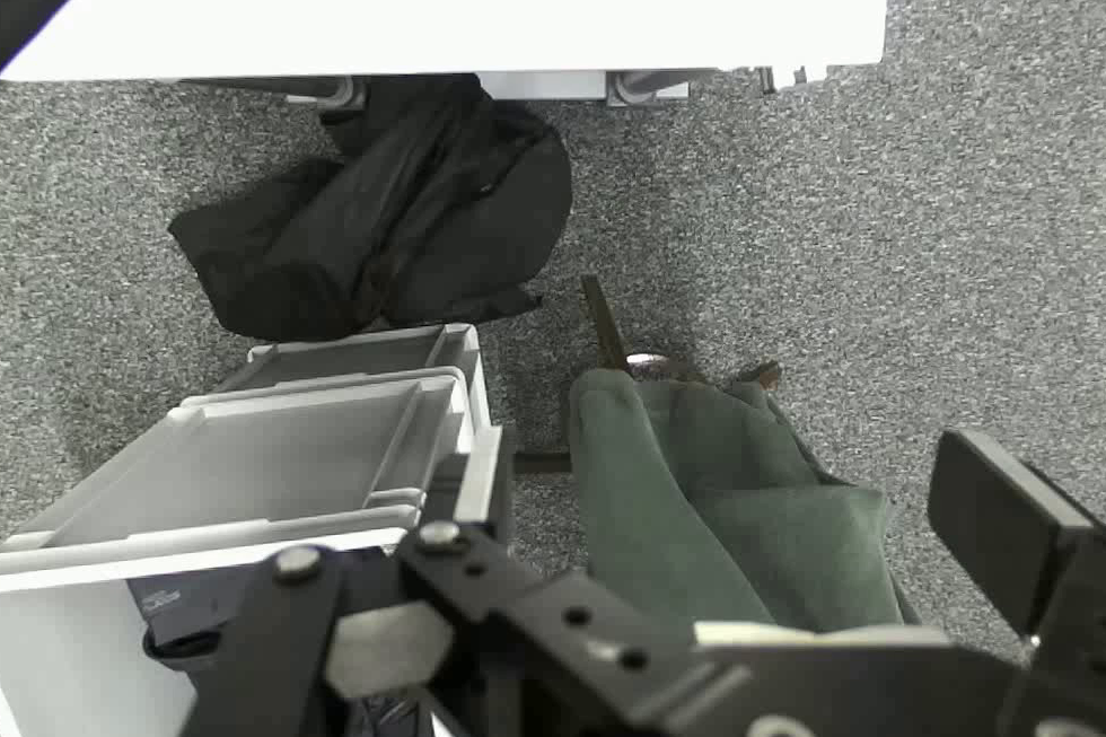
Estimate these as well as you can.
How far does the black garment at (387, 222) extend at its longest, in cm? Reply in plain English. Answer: It's 63.5cm long.
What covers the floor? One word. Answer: Carpet
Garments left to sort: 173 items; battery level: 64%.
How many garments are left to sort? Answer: There are 173 items left to sort.
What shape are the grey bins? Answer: Rectangular, open-topped boxes
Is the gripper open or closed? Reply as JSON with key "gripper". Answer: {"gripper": "open"}
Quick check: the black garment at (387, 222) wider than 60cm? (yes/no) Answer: No.
